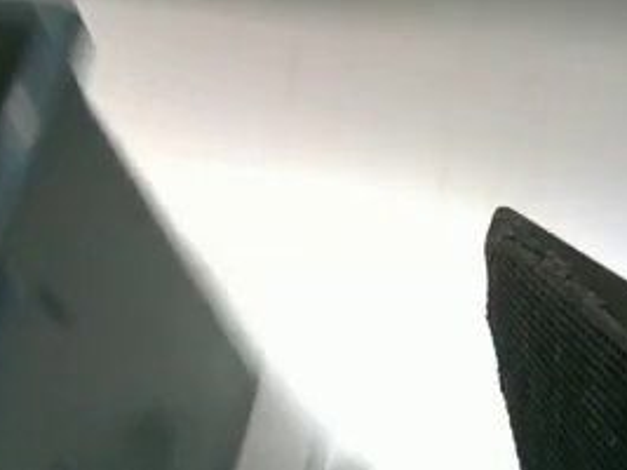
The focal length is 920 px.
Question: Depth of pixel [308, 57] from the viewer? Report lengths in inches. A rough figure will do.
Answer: 27 in

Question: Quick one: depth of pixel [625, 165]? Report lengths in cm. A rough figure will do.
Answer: 60 cm

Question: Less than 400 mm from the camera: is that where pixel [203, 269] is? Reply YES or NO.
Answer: NO

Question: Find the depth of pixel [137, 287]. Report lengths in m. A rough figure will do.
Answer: 0.40 m

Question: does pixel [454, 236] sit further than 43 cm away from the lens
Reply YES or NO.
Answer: YES

